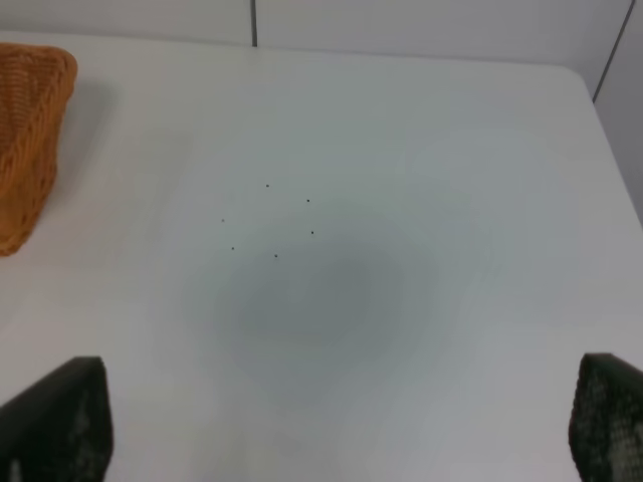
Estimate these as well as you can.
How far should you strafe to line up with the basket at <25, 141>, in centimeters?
20.6 to the left
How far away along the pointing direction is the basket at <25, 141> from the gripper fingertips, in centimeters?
34.4
